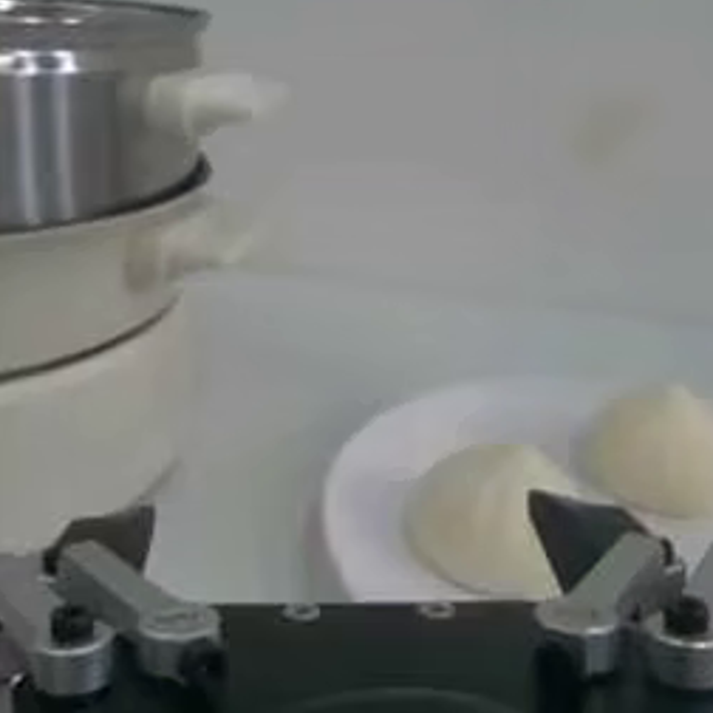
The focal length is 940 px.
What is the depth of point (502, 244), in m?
0.74
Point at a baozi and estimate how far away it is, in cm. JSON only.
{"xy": [657, 456], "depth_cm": 46.5}
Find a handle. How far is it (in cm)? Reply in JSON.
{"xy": [199, 103], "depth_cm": 36.8}
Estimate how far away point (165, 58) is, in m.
0.38
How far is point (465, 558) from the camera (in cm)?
39.1
